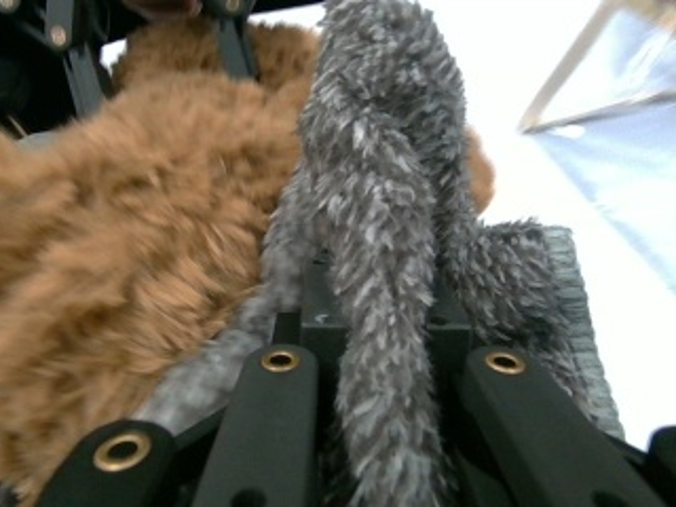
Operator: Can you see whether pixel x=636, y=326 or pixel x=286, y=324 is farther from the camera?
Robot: Pixel x=636, y=326 is deeper.
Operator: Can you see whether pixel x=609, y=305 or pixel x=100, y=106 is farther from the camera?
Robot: Pixel x=609, y=305 is deeper.
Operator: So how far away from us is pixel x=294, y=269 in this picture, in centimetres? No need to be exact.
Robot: Close to 10 centimeters.
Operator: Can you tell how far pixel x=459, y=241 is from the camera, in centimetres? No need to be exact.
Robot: The camera is 10 centimeters from pixel x=459, y=241.
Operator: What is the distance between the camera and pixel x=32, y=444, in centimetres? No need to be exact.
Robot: It's roughly 9 centimeters from the lens.
